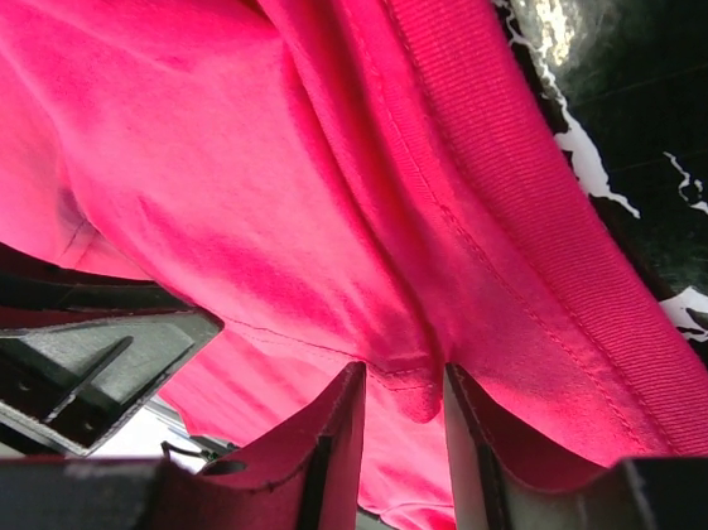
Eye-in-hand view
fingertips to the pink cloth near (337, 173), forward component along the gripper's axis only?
0.016 metres
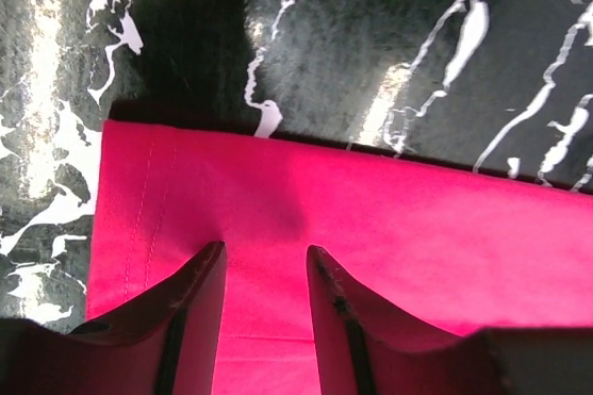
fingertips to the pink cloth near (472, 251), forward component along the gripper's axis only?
0.021 metres
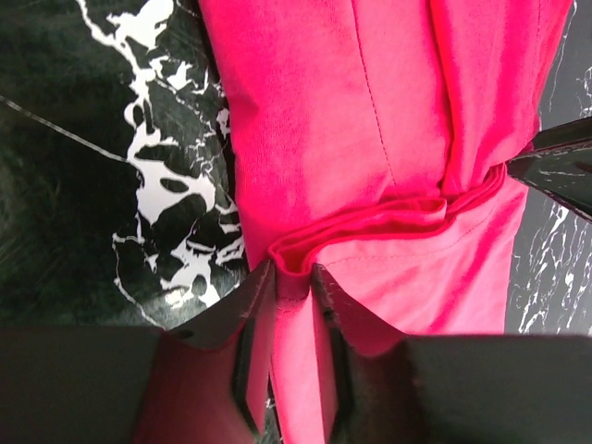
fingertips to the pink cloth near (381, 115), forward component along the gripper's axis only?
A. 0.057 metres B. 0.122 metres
A
